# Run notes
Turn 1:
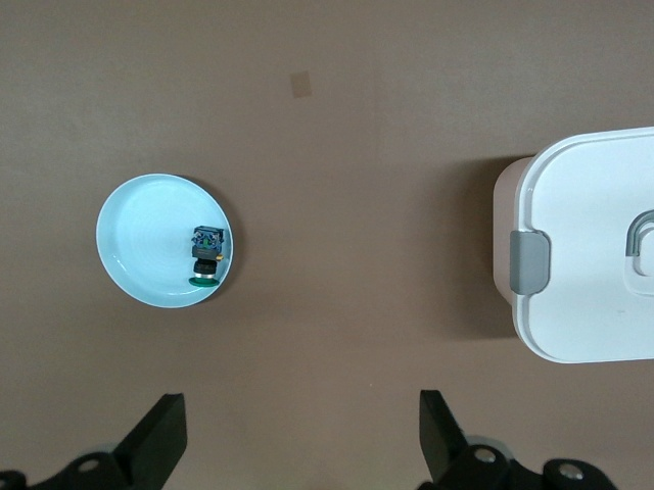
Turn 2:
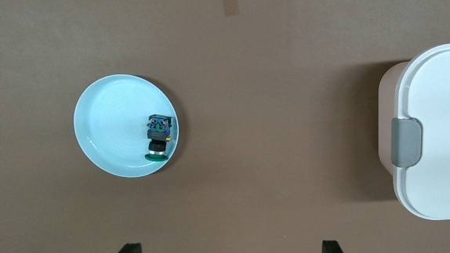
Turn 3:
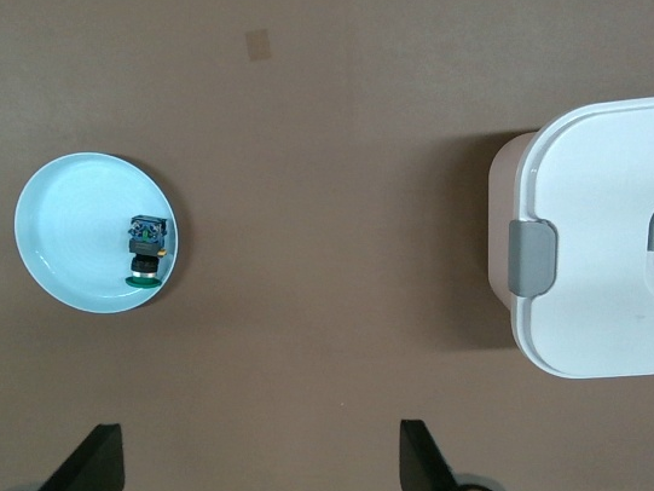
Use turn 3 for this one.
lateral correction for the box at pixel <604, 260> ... right
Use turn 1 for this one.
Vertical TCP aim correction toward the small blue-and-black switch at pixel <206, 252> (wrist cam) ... up
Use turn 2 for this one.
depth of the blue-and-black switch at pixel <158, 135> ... 20.4 in
